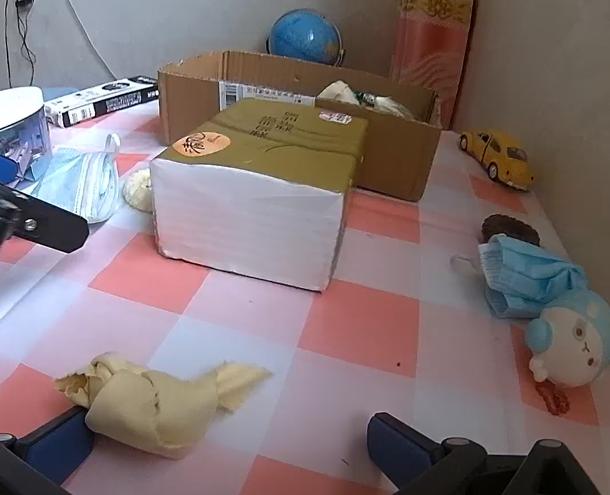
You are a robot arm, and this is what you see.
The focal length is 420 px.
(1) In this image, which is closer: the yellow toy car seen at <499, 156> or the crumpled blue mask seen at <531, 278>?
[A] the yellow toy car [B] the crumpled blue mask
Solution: B
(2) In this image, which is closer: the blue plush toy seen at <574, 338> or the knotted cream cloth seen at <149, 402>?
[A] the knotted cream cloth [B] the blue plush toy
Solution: A
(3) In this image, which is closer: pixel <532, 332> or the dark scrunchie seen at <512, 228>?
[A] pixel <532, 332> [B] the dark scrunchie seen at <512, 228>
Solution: A
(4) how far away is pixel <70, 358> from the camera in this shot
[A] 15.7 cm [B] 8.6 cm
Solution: A
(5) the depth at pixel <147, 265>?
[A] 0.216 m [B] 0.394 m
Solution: A
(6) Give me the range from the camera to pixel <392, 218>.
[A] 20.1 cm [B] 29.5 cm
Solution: B
